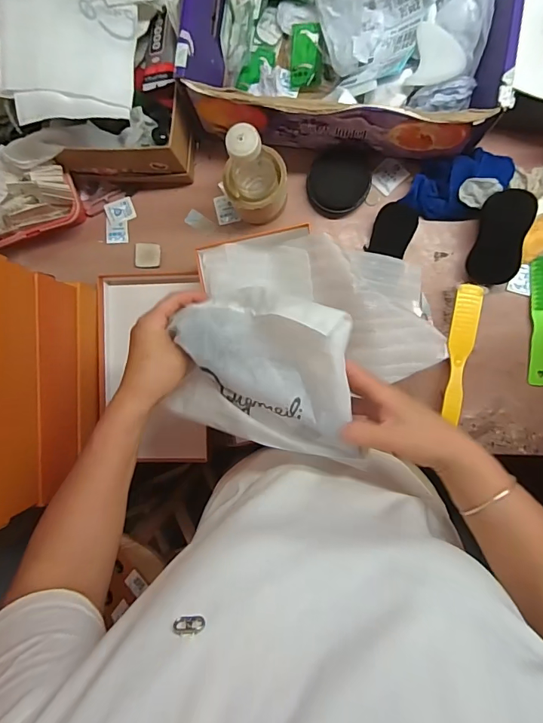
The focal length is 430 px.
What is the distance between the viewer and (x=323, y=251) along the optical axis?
0.56 metres

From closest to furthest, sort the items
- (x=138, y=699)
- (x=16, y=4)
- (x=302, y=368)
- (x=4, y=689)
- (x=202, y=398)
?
1. (x=138, y=699)
2. (x=4, y=689)
3. (x=302, y=368)
4. (x=202, y=398)
5. (x=16, y=4)

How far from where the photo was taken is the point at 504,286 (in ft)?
2.12

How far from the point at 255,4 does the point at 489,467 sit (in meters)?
0.71

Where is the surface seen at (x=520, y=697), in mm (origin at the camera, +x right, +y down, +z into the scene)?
(125, 169, 214)

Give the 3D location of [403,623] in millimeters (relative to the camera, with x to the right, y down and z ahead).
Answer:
(76, 151, 245)

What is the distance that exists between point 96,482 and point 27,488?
153 millimetres

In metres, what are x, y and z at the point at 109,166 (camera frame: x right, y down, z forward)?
(-0.243, -0.293, 0.640)

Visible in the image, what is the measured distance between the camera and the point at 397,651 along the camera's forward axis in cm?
23.1

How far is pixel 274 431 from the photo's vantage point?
424 mm

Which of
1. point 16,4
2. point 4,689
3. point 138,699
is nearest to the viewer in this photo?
point 138,699

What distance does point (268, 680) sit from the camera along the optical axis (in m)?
0.22

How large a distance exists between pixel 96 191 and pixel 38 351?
0.31 metres

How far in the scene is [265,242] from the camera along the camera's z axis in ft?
2.00

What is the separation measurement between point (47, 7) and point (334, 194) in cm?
43.0

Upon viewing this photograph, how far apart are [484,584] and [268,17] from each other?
2.567ft

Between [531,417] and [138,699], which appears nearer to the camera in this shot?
[138,699]

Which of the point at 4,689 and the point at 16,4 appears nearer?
the point at 4,689

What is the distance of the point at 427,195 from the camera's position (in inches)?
24.70

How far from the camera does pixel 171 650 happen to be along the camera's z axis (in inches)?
9.26

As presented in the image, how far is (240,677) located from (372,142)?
2.060 feet

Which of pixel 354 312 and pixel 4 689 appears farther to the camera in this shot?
pixel 354 312

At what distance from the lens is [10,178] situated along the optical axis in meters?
0.63
